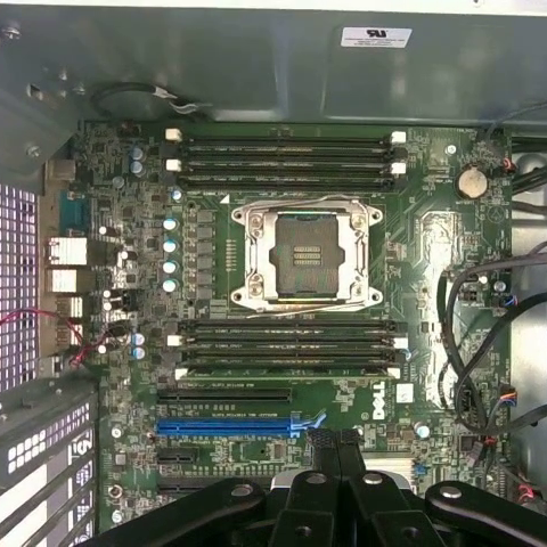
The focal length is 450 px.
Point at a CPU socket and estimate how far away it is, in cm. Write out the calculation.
Position in the image: (307, 245)
Edges: (245, 255), (367, 255)
Size in the image = 367 - 245 = 122 px
Physical size: about 8.3 cm
Distance from the camera = focal length * physical size / size in the image = 450 * 8.3 / 122 = 30.6 cm
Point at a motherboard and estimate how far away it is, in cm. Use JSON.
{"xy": [263, 261], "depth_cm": 30.4}
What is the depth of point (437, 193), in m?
0.314
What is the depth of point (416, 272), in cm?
31.3
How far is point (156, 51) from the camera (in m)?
0.215
